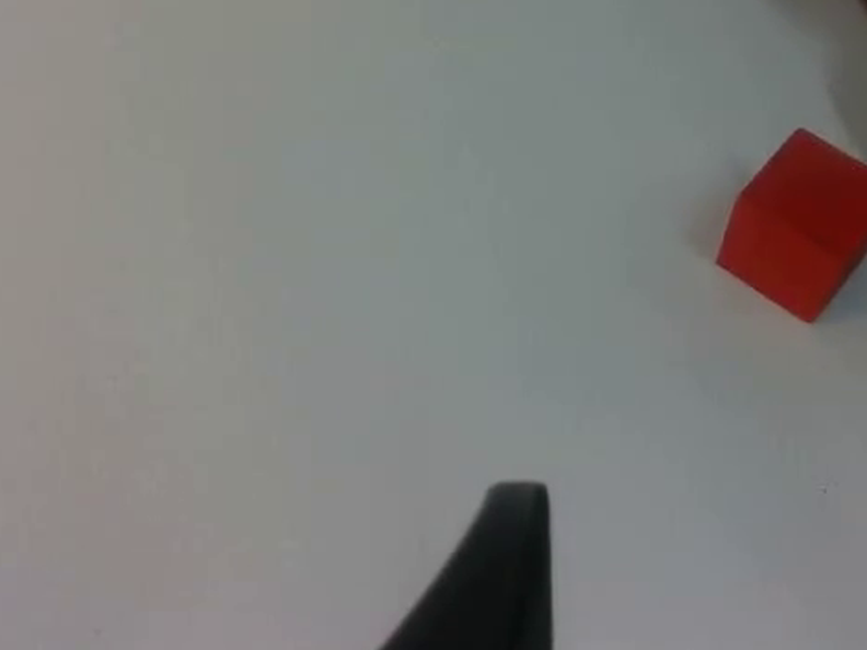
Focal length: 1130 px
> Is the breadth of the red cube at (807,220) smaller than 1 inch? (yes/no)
No
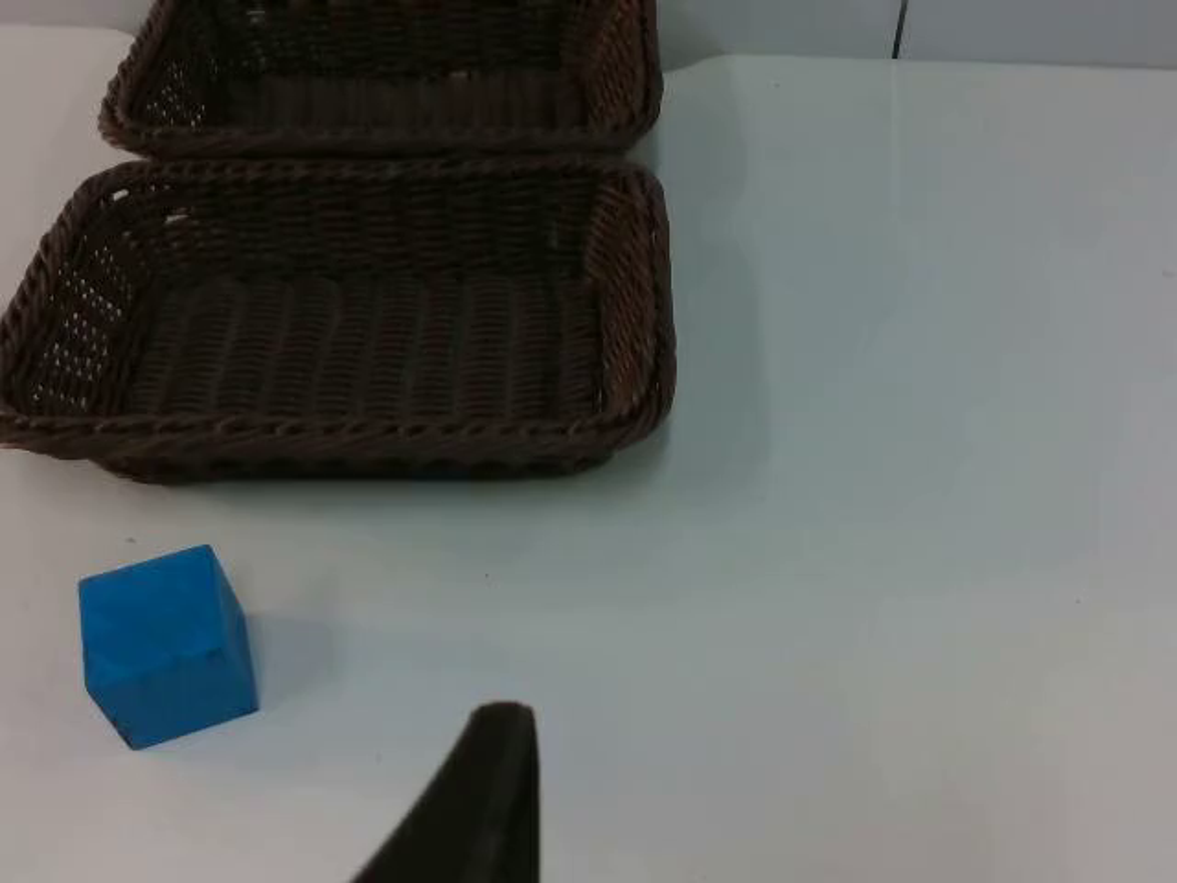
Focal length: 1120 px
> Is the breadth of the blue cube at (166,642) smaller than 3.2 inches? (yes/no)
Yes
